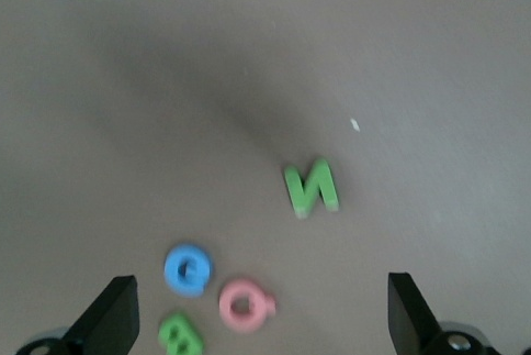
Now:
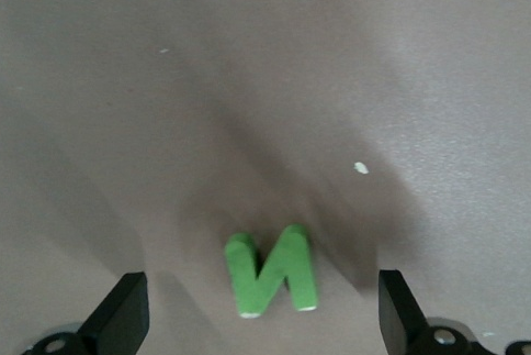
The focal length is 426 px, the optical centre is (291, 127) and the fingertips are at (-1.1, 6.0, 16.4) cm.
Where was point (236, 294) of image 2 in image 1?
[293, 201]
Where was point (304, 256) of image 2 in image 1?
[328, 175]
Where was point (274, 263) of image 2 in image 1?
[313, 181]
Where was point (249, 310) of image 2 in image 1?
[301, 213]
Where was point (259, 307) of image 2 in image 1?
[307, 211]
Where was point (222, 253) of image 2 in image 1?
[282, 177]
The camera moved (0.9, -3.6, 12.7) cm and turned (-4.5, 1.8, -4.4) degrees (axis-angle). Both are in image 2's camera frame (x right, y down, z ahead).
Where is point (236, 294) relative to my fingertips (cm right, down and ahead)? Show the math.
Match in image 1: (293, 201)
Lens distortion: small
With the camera's turn undone = (293, 201) rotated by (4.5, -1.8, 4.4) degrees = (275, 166)
Parallax in y = 166 - 294 = -128 px
Pixels from centre = 166 - 127 = 39 px
Depth = (focal length * move down - pixels from centre * move ahead) / parallax = (426 * (-3.6) - 39 * 12.7) / (-128) = (-1533.6 - 495.3) / (-128) = -2028.9 / (-128) = 15.9 cm
Right of the camera = (x - centre x) * depth / focal length = (236 - 291) * 15.9 / 426 = -2.1 cm
Down from the camera = (y - centre y) * depth / focal length = (294 - 127) * 15.9 / 426 = 6.2 cm
From the fingertips = (right, down, depth) - fingertips = (-2.1, 6.2, 15.9) - (-1.1, 6.0, 16.4) = (-1.0, 0.2, -0.5) cm
Between the fingers? yes
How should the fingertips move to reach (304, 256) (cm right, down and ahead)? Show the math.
Match in image 1: (328, 175)
Lens distortion: small
With the camera's turn undone = (328, 175) rotated by (4.5, -1.8, 4.4) degrees = (312, 143)
Parallax in y = 143 - 256 = -113 px
Pixels from centre = 143 - 127 = 16 px
Depth = (focal length * move down - pixels from centre * move ahead) / parallax = (426 * (-3.6) - 16 * 12.7) / (-113) = (-1533.6 - 203.2) / (-113) = -1736.8 / (-113) = 15.4 cm
Right of the camera = (x - centre x) * depth / focal length = (304 - 291) * 15.4 / 426 = 0.5 cm
Down from the camera = (y - centre y) * depth / focal length = (256 - 127) * 15.4 / 426 = 4.7 cm
From the fingertips = (right, down, depth) - fingertips = (0.5, 4.7, 15.4) - (-1.1, 6.0, 16.4) = (1.6, -1.3, -1.0) cm
Between the fingers? maybe
